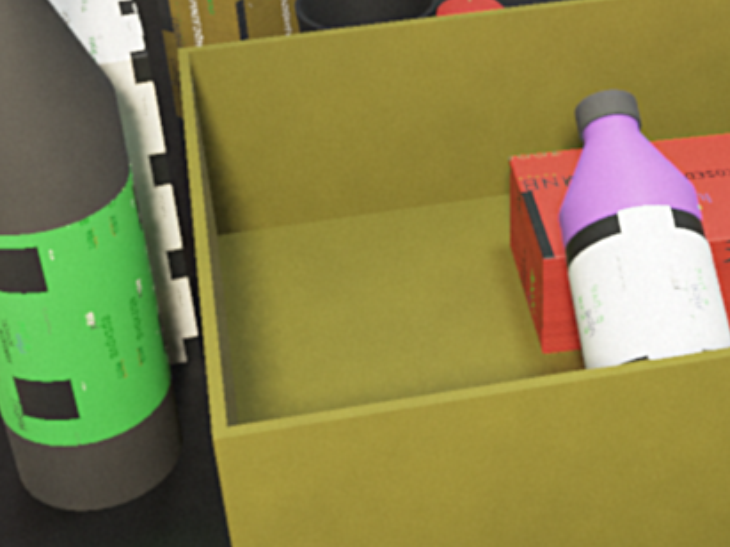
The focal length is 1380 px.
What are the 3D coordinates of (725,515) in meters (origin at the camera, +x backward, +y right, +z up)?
(-0.547, 0.144, -0.097)

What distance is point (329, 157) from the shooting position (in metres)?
0.767

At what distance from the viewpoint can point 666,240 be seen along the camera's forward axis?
0.584 meters

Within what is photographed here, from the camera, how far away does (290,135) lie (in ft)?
2.477

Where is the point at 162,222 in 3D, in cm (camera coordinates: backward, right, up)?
(-65.2, -9.5, 2.4)

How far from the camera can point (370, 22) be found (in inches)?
31.90

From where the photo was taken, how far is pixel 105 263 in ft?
1.833

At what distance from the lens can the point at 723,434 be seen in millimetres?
519

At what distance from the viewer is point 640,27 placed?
748 mm

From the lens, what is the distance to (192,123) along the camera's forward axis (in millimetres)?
657

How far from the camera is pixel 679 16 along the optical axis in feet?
2.453
